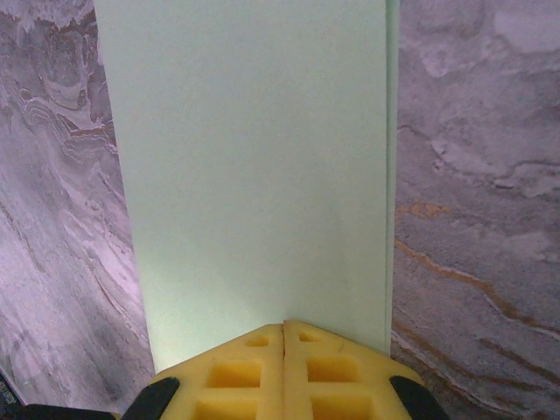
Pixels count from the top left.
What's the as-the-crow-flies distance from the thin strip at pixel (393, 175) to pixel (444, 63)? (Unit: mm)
22
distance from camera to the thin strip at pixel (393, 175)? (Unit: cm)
6.9
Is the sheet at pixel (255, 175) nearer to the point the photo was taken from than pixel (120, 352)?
yep
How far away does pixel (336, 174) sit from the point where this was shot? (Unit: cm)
7.6
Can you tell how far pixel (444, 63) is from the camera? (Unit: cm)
6.0
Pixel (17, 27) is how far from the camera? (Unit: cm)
17.2
